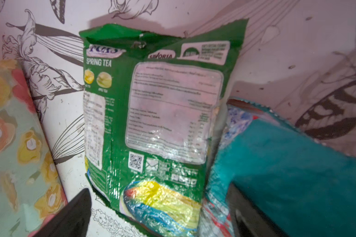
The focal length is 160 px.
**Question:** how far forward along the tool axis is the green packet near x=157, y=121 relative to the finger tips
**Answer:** 0.030m

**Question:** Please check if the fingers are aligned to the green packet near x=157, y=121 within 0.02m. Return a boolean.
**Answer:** false

